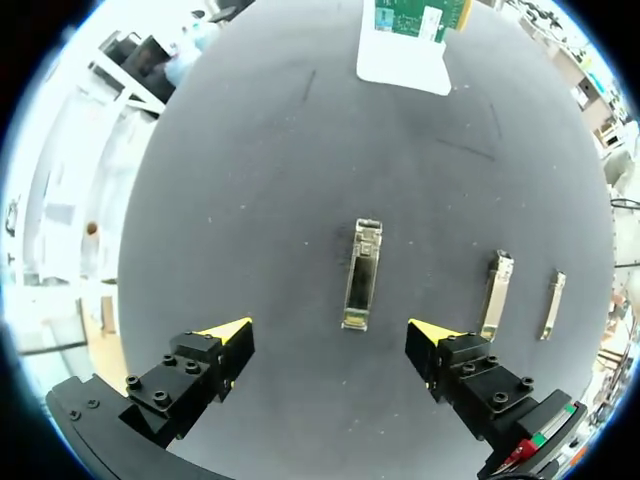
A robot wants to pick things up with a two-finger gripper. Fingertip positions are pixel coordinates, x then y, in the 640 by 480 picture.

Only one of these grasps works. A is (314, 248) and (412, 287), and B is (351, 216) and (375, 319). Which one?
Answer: A

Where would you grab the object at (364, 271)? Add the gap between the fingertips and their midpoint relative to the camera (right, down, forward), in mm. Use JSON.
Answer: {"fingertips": [[329, 267], [394, 276]], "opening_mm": 37, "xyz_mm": [19, 15, 117]}

